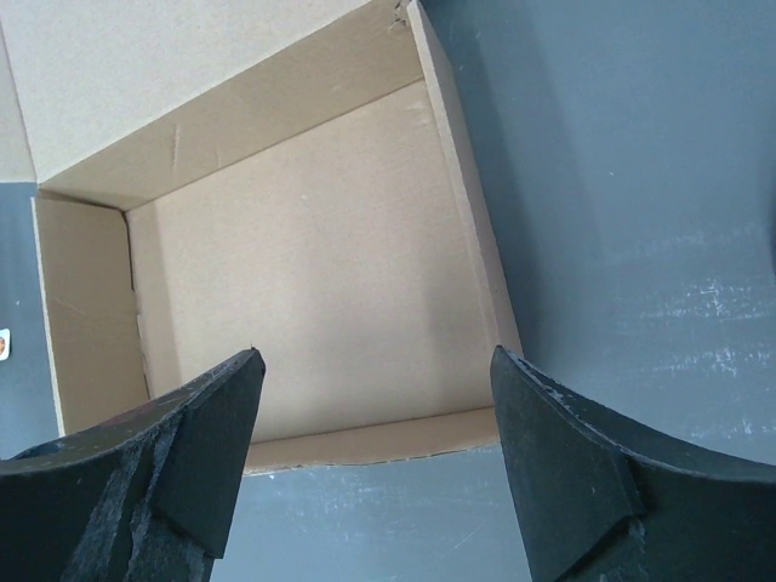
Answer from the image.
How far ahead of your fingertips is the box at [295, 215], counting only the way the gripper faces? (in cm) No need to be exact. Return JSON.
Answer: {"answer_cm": 14}
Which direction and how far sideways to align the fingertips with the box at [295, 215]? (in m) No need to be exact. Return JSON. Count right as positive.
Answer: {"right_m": -0.05}
